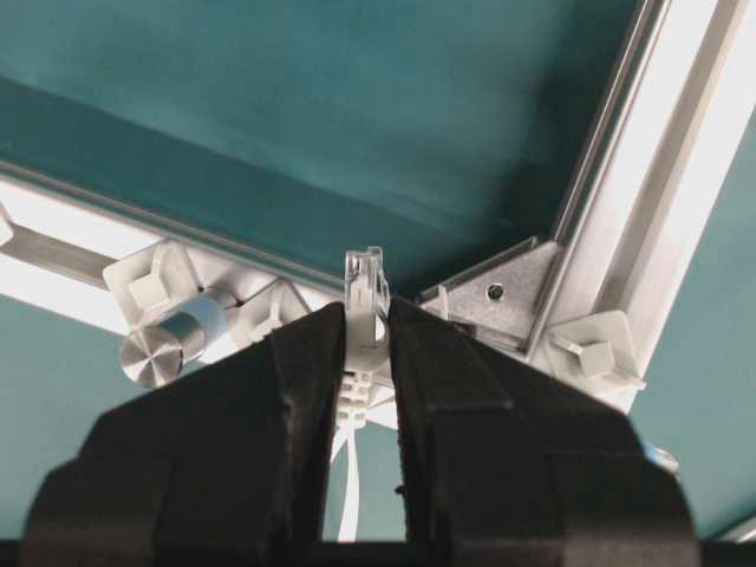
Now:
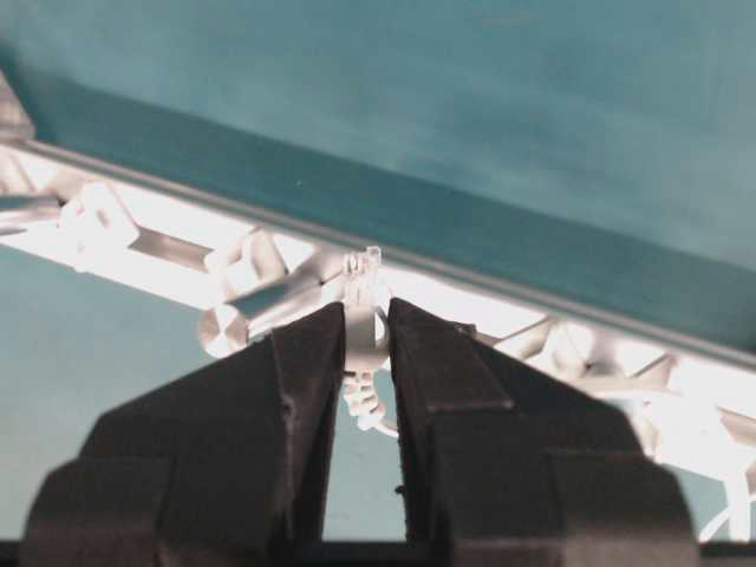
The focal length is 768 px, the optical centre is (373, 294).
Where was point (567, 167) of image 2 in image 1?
[212, 98]
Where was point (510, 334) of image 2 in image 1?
[127, 256]
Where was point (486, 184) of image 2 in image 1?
[131, 110]
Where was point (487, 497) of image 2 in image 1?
on the gripper
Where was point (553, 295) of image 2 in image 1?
[193, 227]
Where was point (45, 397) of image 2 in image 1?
out of view
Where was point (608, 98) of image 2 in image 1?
[253, 32]
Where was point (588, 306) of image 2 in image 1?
[227, 239]
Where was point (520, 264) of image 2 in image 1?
[164, 195]
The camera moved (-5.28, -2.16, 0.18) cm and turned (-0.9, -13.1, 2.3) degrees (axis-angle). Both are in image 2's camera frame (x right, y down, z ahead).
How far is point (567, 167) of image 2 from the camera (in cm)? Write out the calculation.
Same point in image 1: (212, 98)
Lens distortion: small
Corrected for the turn = (212, 98) rotated by (0.9, 13.1, -2.3) degrees = (382, 93)
Shift in x = 382 - 567 = -185 px
Pixels from centre = 382 - 373 = 9 px
Depth = (focal length × move right - pixels from centre × move ahead) / shift = (768 × (-5.28) - 9 × 0.18) / (-185) = (-4055.04 - 1.62) / (-185) = -4056.66 / (-185) = 21.9 cm
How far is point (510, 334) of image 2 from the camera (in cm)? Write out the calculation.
Same point in image 1: (127, 256)
Lens distortion: small
Corrected for the turn = (127, 256) rotated by (0.9, 13.1, -2.3) degrees = (309, 252)
Shift in x = 309 - 510 = -201 px
Pixels from centre = 309 - 373 = -64 px
Depth = (focal length × move right - pixels from centre × move ahead) / shift = (768 × (-5.28) - (-64) × 0.18) / (-201) = (-4055.04 - (-11.52)) / (-201) = -4043.52 / (-201) = 20.1 cm
